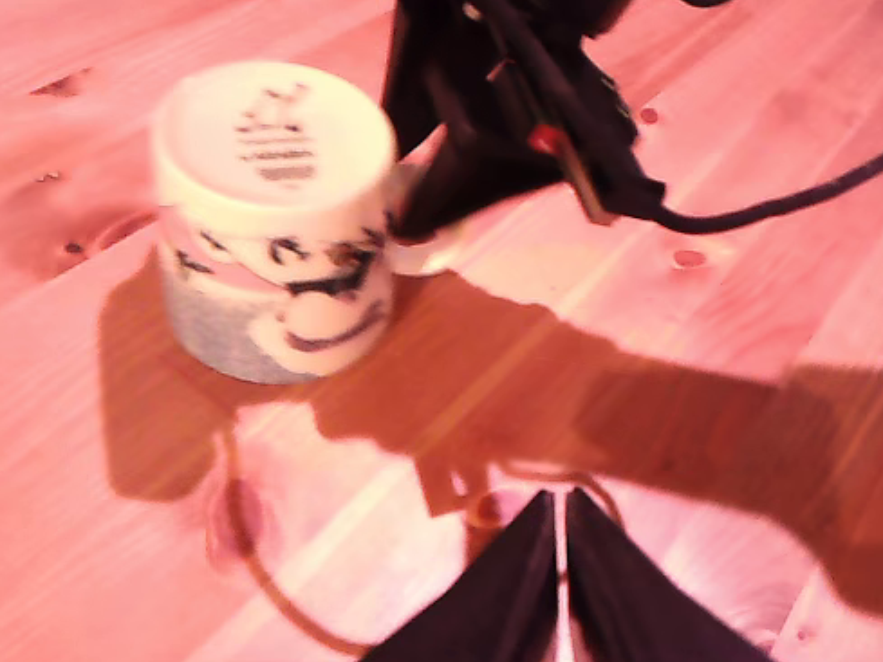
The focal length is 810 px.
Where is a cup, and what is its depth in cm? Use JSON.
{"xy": [277, 228], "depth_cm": 24.1}
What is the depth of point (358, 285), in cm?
27.5
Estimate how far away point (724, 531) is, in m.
0.299
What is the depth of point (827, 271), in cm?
39.4
